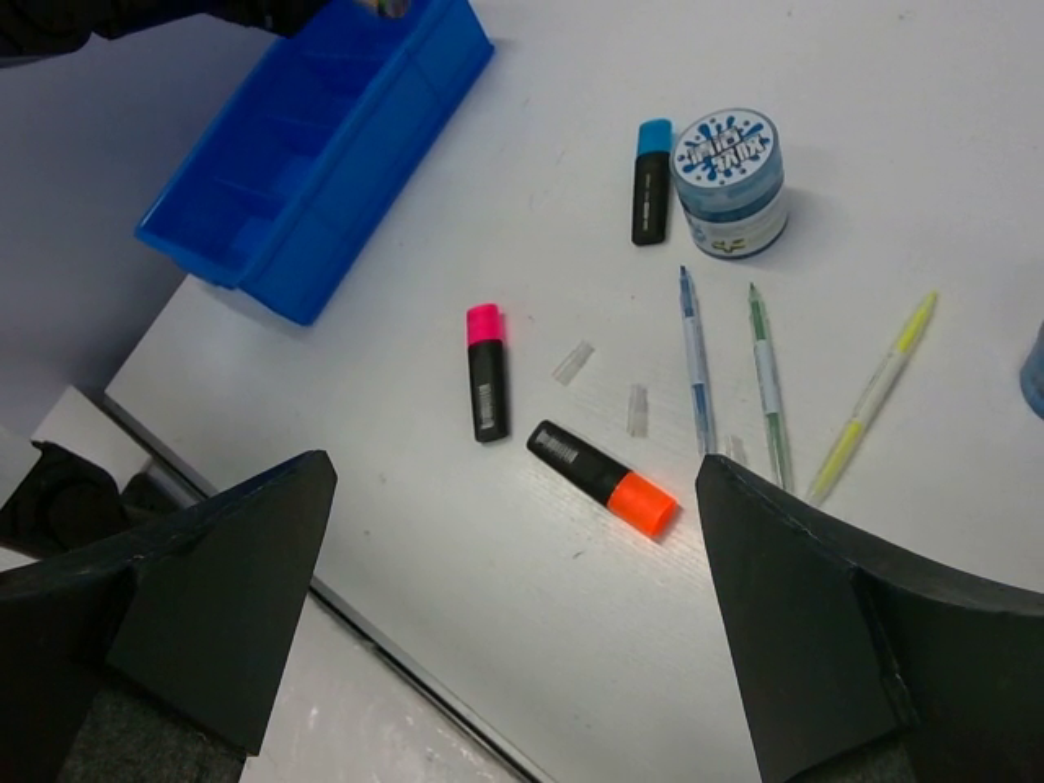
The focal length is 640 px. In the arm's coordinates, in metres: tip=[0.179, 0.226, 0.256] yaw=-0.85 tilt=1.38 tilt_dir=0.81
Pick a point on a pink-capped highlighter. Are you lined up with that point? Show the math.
Pink-capped highlighter: pixel (486, 366)
Where the gripper would land if it went straight down: (718, 614)
Offset right in the image ≈ -0.137 m
Offset up in the image ≈ 0.172 m
Image right, in the arm's axes = (cos(yaw), sin(yaw)) = (cos(-0.85), sin(-0.85)) = (0.660, -0.751)
Image up, in the arm's axes = (-sin(yaw), cos(yaw)) = (0.751, 0.660)
Move = offset right · image right + offset up · image up = -0.137 · (0.660, -0.751) + 0.172 · (0.751, 0.660) = (0.039, 0.216) m
Goal = tip + move = (0.179, 0.226) + (0.039, 0.216) = (0.218, 0.442) m
Distance to move = √(0.039² + 0.216²) = 0.219 m
Lined up (within 0.02 m)? 0.219 ≥ 0.02, so no
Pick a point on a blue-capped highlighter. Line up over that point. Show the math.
Blue-capped highlighter: pixel (654, 134)
Where the gripper would land if it went straight down: (718, 614)
Offset right in the image ≈ 0.000 m
Offset up in the image ≈ 0.339 m
Image right, in the arm's axes = (cos(yaw), sin(yaw)) = (cos(-0.85), sin(-0.85)) = (0.660, -0.751)
Image up, in the arm's axes = (-sin(yaw), cos(yaw)) = (0.751, 0.660)
Move = offset right · image right + offset up · image up = 0.000 · (0.660, -0.751) + 0.339 · (0.751, 0.660) = (0.255, 0.224) m
Goal = tip + move = (0.179, 0.226) + (0.255, 0.224) = (0.434, 0.450) m
Distance to move = √(0.255² + 0.224²) = 0.339 m
Lined up already (within 0.02 m)? 0.339 ≥ 0.02, so no
